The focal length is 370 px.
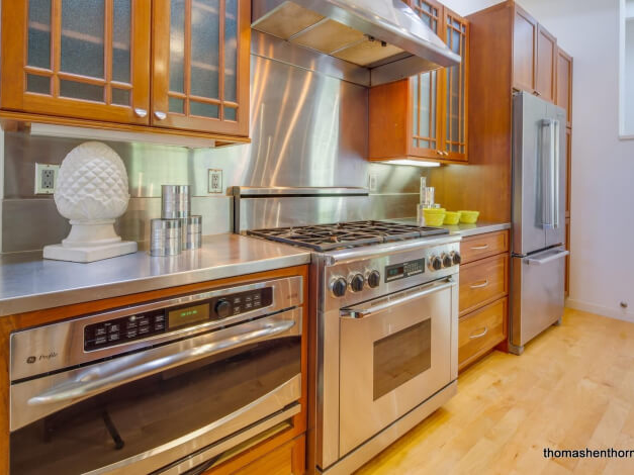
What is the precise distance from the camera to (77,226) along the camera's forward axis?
1.25 m

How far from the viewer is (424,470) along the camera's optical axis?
4.88 feet

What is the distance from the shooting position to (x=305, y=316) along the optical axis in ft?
4.34

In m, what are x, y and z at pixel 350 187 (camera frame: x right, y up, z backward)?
(0.22, 0.32, -2.38)

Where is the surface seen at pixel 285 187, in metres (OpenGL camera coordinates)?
(-0.17, 0.28, -2.04)

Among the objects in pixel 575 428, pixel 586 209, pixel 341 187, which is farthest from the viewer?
pixel 586 209

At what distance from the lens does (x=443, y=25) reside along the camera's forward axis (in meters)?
2.42

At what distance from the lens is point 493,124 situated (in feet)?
8.46

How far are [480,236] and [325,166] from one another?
1.05 m

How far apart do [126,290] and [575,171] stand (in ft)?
12.8

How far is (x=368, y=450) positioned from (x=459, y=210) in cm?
191

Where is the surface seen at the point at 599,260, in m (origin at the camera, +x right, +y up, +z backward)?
(2.60, -0.21, -3.29)

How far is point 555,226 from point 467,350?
131 cm

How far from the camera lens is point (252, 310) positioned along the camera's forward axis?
1160 mm

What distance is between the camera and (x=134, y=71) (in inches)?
48.1

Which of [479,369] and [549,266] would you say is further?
[549,266]

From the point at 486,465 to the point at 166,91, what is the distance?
75.0 inches

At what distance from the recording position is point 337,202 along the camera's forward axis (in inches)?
90.8

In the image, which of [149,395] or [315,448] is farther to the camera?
[315,448]

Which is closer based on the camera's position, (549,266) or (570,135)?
(549,266)

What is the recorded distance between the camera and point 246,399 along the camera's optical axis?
1.19m

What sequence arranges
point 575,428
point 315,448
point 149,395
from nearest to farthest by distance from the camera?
1. point 149,395
2. point 315,448
3. point 575,428

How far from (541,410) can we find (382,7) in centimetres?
211
